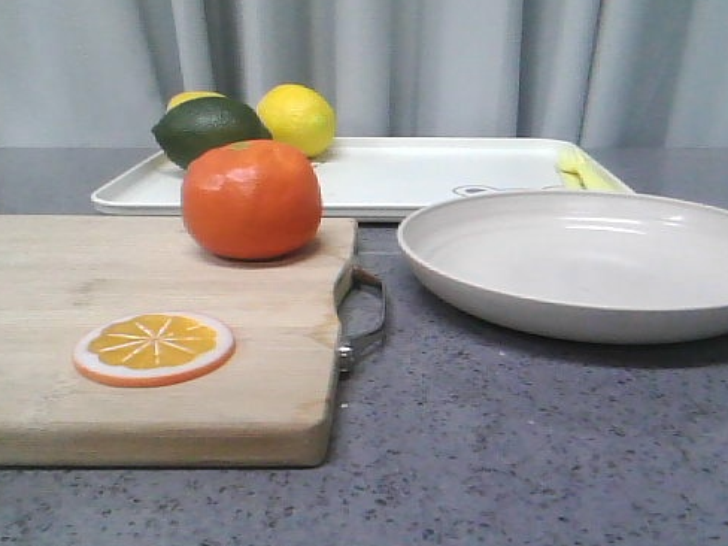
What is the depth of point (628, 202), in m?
0.450
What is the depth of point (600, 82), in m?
0.741
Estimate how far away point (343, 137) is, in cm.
73.6
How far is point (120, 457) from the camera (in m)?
0.233
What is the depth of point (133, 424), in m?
0.230
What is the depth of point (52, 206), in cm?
79.7
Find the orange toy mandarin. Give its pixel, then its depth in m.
(245, 199), 0.343 m
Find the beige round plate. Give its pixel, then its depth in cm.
(694, 263), 40.6 cm
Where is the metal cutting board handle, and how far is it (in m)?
(352, 276), 0.378 m
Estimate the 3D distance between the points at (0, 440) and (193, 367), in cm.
6.3
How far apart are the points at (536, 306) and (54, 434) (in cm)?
18.1
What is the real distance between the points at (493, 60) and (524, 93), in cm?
7.3
